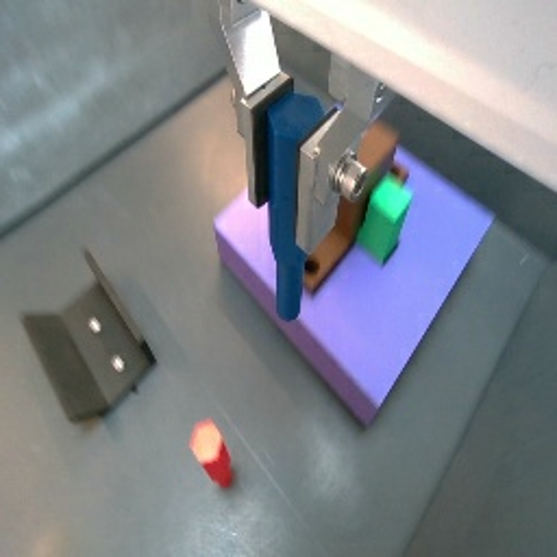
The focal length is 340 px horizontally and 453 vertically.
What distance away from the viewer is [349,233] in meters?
0.36

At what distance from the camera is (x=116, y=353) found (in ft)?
1.24

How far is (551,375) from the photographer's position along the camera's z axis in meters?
0.32

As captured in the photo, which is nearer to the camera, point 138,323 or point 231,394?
point 231,394

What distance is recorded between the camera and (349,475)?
32.8cm

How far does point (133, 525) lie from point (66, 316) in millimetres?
199

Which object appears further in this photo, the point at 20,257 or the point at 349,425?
the point at 20,257

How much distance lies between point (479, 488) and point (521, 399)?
8.3 centimetres

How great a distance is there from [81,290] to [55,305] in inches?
1.25

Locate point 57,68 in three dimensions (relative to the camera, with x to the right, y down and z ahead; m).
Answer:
(-0.305, -0.224, 0.478)

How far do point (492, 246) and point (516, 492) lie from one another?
0.25m

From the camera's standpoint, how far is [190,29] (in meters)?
0.58

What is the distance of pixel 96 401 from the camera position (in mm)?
345

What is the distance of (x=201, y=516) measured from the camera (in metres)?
0.31

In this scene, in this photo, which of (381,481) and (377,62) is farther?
(381,481)

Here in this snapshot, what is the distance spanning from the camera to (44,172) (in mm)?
477

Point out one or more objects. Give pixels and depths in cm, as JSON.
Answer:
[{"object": "board", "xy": [418, 275], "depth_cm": 35.9}, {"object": "red peg", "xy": [214, 453], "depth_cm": 24.2}, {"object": "fixture", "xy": [88, 360], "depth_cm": 37.4}]

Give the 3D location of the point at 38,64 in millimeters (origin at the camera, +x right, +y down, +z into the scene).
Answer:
(-324, -222, 465)
